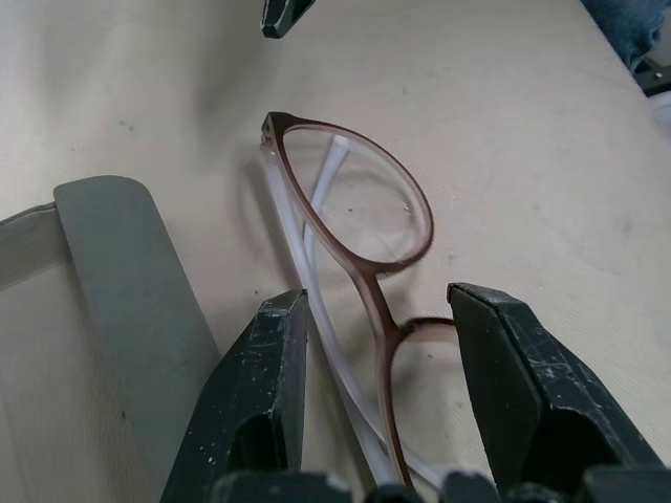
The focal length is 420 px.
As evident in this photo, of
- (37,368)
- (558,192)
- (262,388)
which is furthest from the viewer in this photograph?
(558,192)

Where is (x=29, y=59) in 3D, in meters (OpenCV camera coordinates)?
(-0.112, -0.071, 0.149)

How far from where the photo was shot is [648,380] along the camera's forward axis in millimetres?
116

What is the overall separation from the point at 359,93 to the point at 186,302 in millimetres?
96

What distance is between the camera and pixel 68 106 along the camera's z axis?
0.469ft

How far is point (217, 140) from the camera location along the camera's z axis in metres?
0.14

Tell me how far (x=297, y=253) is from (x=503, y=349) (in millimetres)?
70

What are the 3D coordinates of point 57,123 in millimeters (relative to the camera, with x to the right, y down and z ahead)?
(-96, -45, 141)

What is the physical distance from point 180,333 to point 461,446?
3.02 inches

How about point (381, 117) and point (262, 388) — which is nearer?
point (262, 388)

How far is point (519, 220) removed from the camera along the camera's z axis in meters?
0.13

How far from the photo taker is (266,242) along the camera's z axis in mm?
128

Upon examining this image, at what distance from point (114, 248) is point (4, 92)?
0.312 feet

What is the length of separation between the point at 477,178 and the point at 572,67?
6.6cm

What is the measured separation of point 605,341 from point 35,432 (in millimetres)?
156

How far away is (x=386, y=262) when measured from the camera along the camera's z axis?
0.414ft

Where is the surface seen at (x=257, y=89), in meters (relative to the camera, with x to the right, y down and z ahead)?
(-0.028, -0.058, 0.146)

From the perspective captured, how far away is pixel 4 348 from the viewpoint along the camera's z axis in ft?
0.35

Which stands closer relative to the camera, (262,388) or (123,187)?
(262,388)

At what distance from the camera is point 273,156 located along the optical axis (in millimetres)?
136

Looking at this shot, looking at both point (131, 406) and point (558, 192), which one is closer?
point (131, 406)

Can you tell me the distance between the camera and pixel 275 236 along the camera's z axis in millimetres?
129

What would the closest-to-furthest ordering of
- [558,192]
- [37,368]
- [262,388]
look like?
[262,388]
[37,368]
[558,192]
